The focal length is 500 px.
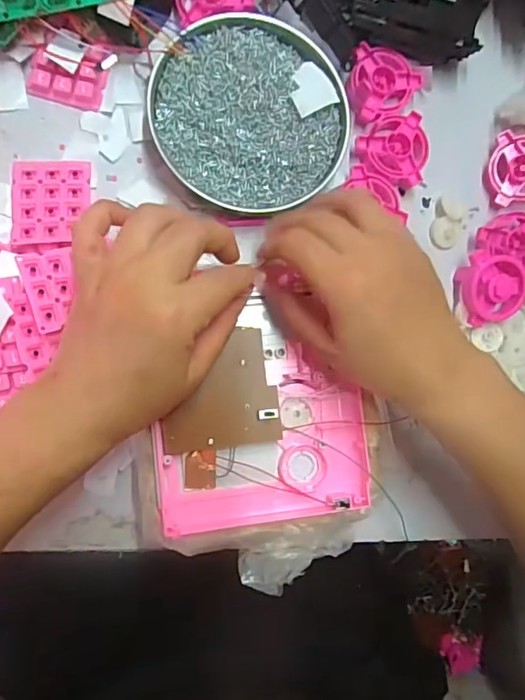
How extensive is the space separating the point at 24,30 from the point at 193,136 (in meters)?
0.122

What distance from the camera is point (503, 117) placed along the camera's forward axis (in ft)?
1.305

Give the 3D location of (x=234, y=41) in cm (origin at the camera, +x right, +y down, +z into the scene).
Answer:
(-2.0, -21.4, 35.5)

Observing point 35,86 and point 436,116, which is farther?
point 436,116

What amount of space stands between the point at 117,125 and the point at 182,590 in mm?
366

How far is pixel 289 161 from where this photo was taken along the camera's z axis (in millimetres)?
361

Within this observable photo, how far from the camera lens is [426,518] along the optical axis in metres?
0.373

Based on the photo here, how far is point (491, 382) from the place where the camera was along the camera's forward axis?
282mm

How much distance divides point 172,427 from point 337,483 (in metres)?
0.113

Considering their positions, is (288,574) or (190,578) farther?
(190,578)

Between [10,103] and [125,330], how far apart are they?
21.5 cm

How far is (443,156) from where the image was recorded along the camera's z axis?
396 mm

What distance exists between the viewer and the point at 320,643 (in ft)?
1.317

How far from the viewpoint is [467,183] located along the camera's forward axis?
1.305ft

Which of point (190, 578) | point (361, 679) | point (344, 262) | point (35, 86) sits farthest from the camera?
point (190, 578)

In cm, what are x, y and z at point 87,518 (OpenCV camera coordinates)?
(-11.8, 11.4, 33.9)

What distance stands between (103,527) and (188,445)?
9.2cm

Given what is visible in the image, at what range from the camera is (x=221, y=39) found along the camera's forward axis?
1.157 feet

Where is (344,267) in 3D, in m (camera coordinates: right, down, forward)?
(0.043, -0.044, 0.267)

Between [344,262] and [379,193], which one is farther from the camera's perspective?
[379,193]

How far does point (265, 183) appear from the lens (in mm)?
363

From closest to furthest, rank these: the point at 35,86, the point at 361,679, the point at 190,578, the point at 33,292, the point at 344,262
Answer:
the point at 344,262 → the point at 33,292 → the point at 35,86 → the point at 361,679 → the point at 190,578

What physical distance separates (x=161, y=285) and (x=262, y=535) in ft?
0.565
